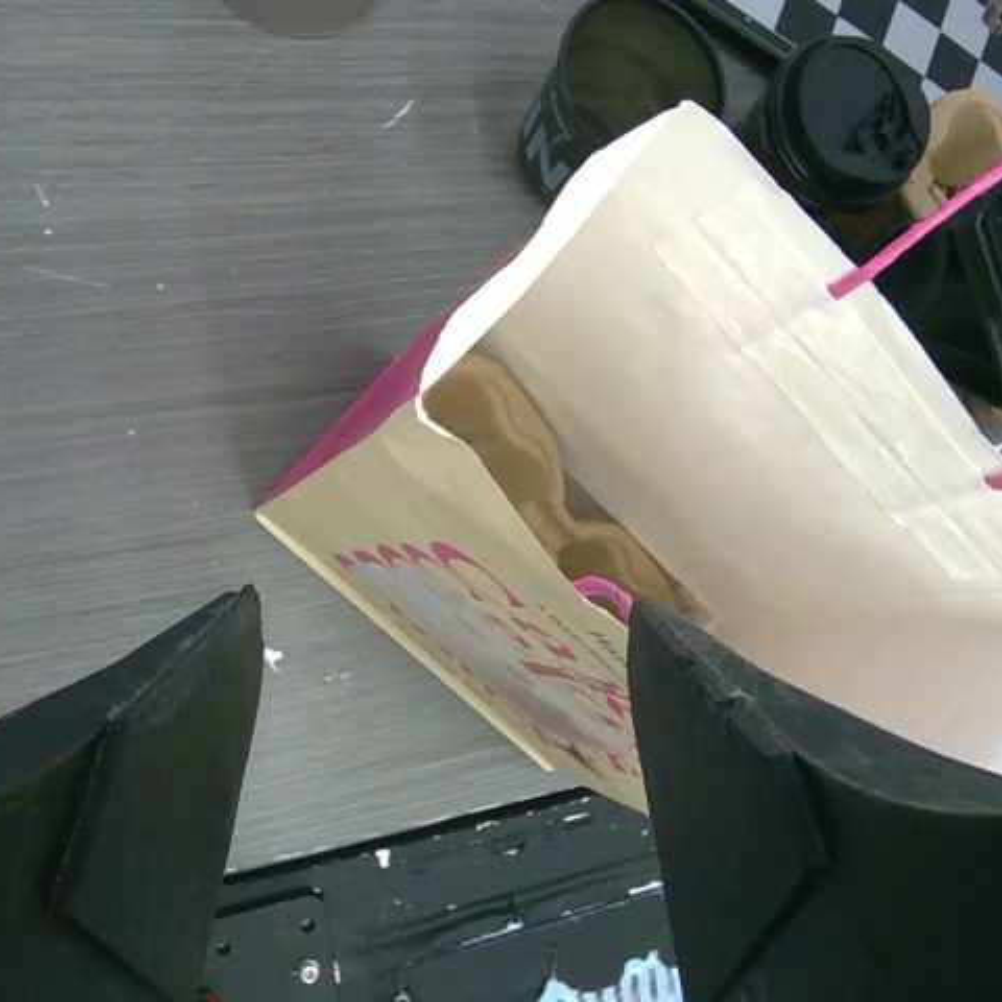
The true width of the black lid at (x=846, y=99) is 8 centimetres.
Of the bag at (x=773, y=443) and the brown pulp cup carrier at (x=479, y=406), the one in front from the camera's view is the bag.
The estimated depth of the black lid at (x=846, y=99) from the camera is 45 centimetres.
